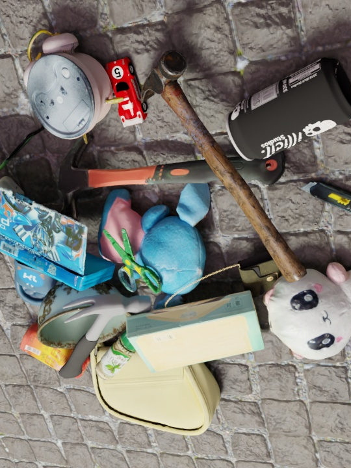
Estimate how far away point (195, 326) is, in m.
0.909
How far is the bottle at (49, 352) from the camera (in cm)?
115.6
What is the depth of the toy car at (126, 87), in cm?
83.9
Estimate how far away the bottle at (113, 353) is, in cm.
103.4
